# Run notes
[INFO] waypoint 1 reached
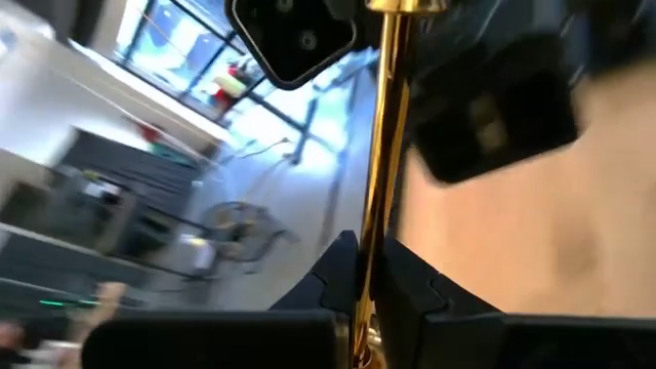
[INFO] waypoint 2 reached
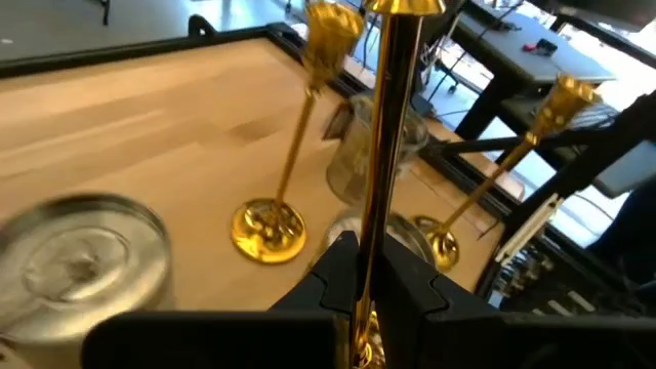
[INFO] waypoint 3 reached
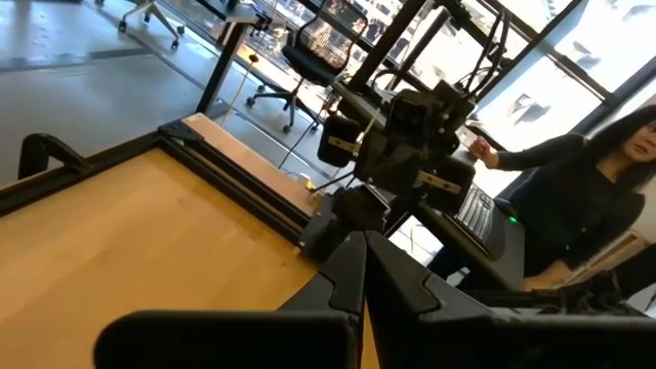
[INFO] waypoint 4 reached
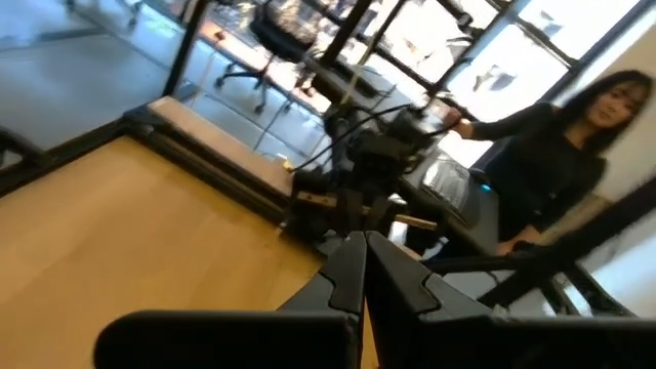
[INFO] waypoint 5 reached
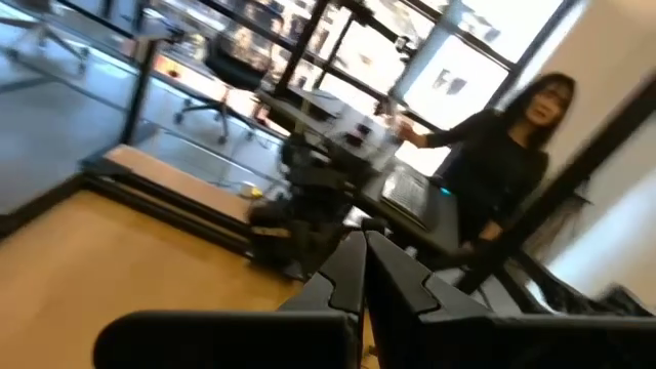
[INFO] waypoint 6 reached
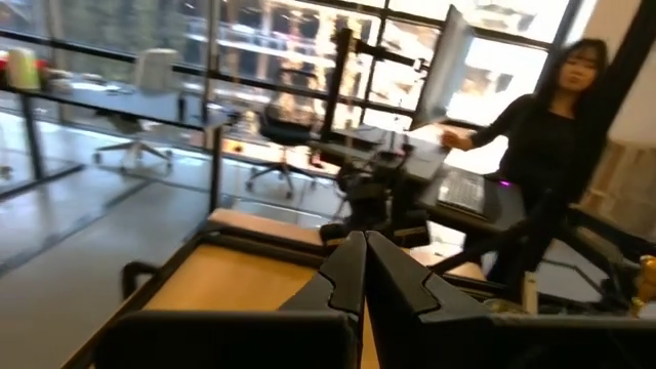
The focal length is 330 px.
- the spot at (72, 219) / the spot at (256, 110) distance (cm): 191
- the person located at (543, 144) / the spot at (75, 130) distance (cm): 431
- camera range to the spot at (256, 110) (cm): 349
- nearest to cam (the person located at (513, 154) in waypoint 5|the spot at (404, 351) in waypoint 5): spot at (404, 351) in waypoint 5
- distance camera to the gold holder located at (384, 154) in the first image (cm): 8
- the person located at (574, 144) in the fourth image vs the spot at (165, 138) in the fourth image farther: person located at (574, 144) in the fourth image
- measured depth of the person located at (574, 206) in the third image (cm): 128
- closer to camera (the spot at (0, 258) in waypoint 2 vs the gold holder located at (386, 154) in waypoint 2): gold holder located at (386, 154) in waypoint 2
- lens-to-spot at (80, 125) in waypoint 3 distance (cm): 167
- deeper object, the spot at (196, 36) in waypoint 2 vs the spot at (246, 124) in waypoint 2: spot at (196, 36) in waypoint 2
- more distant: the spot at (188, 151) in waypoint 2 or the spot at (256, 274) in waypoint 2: spot at (188, 151) in waypoint 2
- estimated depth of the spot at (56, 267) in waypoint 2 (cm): 15
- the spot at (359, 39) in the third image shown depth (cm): 314
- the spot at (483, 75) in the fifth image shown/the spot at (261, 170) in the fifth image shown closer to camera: spot at (261, 170) in the fifth image shown
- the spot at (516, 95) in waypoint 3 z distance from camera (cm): 316
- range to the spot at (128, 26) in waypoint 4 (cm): 265
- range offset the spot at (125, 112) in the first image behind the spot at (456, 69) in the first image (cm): 409
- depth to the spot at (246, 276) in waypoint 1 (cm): 284
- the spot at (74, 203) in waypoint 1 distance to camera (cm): 359
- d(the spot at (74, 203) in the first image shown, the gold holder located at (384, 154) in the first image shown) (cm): 451
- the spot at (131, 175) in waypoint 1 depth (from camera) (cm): 395
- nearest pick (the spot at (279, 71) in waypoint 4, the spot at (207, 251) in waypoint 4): spot at (207, 251) in waypoint 4
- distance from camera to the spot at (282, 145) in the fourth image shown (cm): 257
